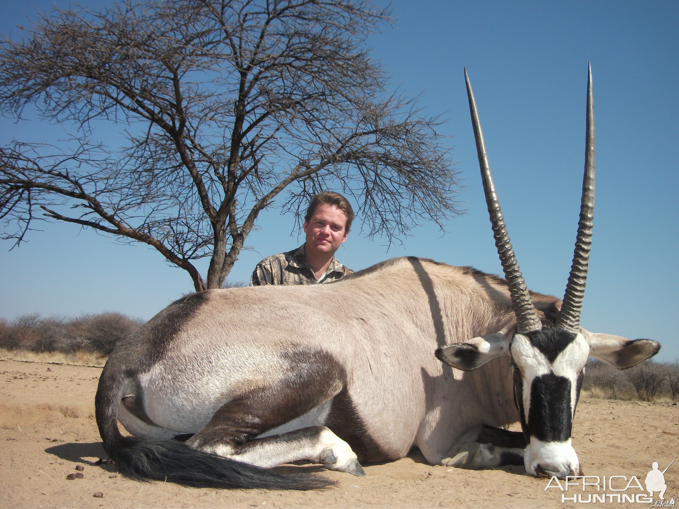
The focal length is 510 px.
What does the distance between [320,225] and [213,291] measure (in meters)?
1.96

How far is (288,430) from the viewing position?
11.4 feet

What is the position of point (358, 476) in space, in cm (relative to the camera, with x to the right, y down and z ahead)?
(13, 144, 330)

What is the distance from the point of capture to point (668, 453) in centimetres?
456

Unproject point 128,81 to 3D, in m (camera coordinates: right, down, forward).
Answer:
(-3.49, -2.87, 8.42)

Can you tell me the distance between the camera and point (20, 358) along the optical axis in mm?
13891

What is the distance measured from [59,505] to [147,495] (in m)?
0.40

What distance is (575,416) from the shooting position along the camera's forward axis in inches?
266

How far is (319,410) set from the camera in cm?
349

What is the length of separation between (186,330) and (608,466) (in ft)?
10.9

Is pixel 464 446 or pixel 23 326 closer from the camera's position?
pixel 464 446

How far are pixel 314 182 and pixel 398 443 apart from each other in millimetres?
7465

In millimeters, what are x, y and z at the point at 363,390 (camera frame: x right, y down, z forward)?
(169, 960, 3594)

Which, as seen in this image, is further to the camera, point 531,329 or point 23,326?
point 23,326

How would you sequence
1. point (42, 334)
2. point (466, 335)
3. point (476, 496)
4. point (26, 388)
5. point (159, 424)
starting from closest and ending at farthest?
1. point (476, 496)
2. point (159, 424)
3. point (466, 335)
4. point (26, 388)
5. point (42, 334)

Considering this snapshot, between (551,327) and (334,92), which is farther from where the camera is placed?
(334,92)

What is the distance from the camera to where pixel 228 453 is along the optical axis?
10.0ft

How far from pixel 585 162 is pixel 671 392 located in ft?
31.0

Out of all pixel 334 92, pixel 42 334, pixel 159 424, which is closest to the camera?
pixel 159 424

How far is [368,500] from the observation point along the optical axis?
8.99 ft

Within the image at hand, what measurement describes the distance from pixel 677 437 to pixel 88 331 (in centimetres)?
1821

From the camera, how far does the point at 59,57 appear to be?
26.5ft

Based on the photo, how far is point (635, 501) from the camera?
9.61 feet
